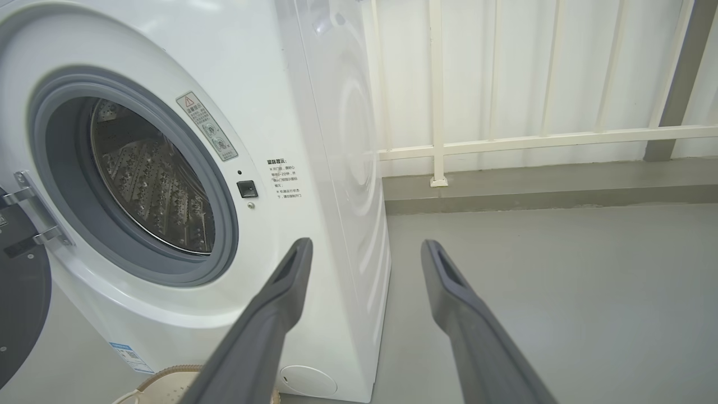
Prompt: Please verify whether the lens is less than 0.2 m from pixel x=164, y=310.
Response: Nope.

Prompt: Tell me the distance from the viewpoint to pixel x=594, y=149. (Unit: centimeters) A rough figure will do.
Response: The depth is 104 cm.

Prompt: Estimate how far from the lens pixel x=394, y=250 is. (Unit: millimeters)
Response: 894 mm or so.

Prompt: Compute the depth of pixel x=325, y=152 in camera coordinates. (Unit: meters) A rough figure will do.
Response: Depth: 0.31 m.

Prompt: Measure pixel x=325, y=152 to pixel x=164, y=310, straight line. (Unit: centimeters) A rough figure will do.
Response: It comes to 41 cm.

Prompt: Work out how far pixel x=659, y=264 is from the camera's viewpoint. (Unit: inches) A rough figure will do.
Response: Roughly 26 in from the viewpoint.

